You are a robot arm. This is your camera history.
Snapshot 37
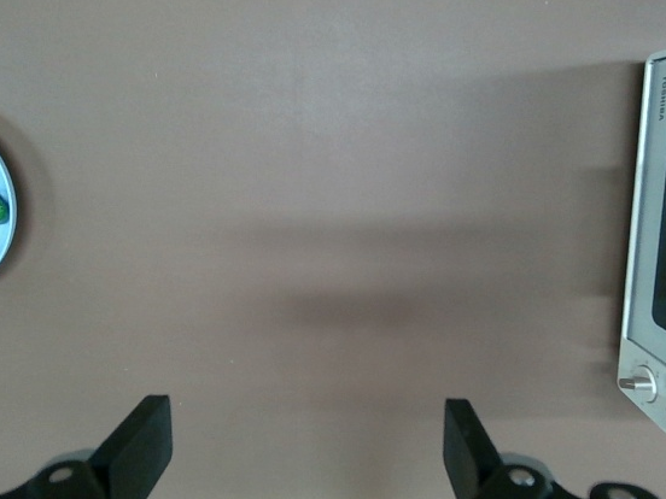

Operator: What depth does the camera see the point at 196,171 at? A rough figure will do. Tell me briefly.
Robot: 53 centimeters.
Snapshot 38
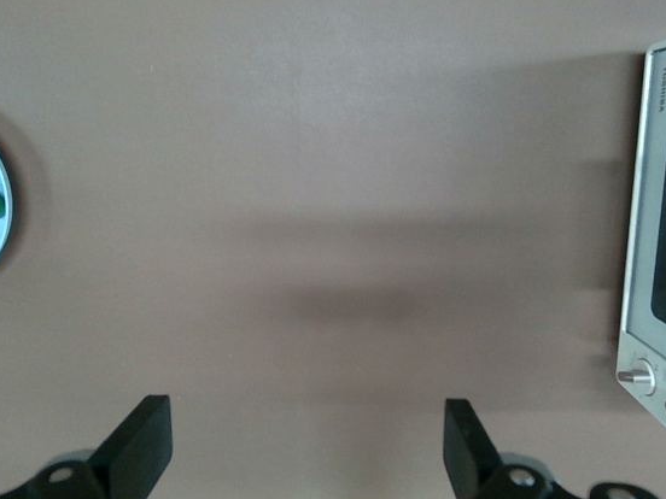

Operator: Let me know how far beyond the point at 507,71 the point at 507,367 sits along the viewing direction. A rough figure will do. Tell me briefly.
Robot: 7 centimeters, approximately.
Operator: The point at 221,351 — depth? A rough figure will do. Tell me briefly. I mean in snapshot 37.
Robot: Around 57 centimeters.
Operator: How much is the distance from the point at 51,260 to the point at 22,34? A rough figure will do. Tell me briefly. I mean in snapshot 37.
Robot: The distance is about 25 centimeters.
